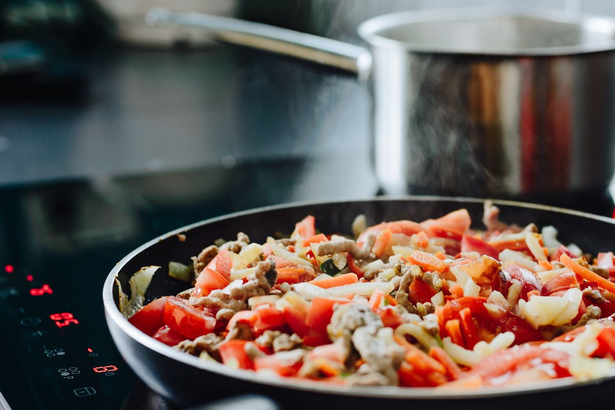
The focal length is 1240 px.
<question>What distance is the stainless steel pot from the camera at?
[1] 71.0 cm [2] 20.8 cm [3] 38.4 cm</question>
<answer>[1]</answer>
